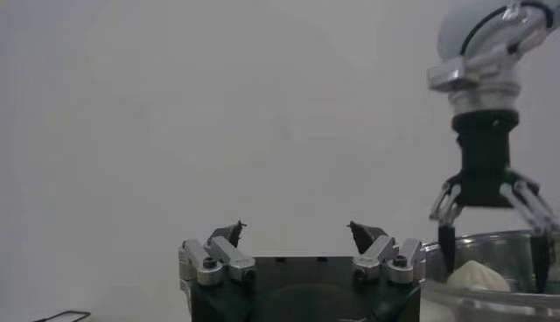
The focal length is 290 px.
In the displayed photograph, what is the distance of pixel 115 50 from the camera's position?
0.661 metres

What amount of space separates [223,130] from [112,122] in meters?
0.258

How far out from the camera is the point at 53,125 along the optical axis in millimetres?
657

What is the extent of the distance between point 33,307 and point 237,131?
61.5cm

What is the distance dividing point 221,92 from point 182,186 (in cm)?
23.6

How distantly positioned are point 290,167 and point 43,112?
585 millimetres

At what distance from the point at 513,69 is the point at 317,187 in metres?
0.416

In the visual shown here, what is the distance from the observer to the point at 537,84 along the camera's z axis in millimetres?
705

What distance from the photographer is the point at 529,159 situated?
691 millimetres

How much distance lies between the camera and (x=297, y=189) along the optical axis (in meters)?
0.665

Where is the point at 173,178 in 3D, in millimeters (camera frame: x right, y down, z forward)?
(-248, 38, 661)

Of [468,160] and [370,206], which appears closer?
[468,160]

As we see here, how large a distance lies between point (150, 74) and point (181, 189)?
10.81 inches

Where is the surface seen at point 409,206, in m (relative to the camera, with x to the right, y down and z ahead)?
(0.300, 0.102, 0.668)

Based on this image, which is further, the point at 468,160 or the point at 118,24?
the point at 118,24

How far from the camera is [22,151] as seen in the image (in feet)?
2.150

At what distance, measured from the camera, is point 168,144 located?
2.173 ft

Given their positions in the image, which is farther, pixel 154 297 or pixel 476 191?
pixel 154 297

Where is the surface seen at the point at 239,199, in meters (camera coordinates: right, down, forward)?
(-0.096, 0.085, 0.662)

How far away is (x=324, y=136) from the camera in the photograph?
2.200ft

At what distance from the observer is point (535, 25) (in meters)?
0.313
